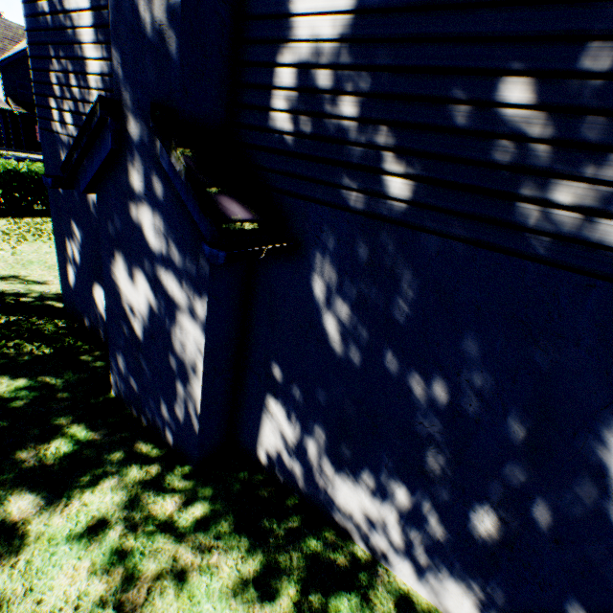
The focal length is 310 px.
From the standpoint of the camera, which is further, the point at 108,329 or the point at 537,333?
the point at 108,329

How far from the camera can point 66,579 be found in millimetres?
2793

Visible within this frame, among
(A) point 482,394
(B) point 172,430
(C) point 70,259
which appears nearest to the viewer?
(A) point 482,394

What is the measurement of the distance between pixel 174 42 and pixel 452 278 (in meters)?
2.85

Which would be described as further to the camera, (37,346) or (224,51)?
(37,346)

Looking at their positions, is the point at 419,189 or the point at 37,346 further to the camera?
the point at 37,346

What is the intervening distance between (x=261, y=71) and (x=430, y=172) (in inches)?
70.9

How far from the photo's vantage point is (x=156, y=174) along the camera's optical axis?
9.68 feet

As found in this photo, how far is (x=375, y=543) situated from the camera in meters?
3.38

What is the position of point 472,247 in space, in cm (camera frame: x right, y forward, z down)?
(118, 218, -42)

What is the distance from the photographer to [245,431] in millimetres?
4180

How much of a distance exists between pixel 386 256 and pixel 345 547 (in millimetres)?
3304

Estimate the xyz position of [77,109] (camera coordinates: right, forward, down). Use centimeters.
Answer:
(-337, 450, -289)

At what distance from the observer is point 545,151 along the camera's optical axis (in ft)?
6.07

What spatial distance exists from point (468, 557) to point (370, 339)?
7.18ft

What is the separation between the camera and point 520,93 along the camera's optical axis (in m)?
1.85

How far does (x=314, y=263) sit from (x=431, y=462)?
210 cm

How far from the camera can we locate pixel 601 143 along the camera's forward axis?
1.72 metres

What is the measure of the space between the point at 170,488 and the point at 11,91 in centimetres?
4280

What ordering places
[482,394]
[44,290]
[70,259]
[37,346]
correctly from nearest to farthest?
[482,394], [37,346], [70,259], [44,290]

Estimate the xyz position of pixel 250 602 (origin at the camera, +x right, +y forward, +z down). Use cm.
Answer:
(-53, 289, 280)

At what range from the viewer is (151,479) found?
12.3ft

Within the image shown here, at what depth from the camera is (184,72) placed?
2510 mm
